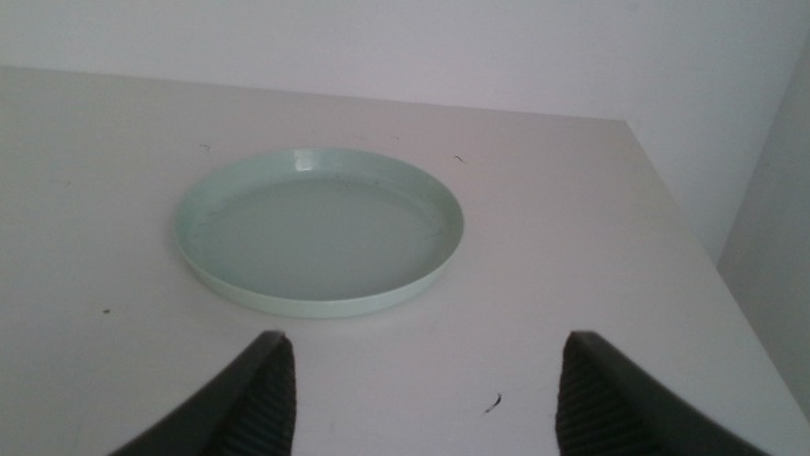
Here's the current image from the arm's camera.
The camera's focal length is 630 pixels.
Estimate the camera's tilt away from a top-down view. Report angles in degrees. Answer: 58
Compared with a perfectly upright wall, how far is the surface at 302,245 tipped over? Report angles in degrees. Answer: 89
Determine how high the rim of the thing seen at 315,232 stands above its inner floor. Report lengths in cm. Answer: 1.6
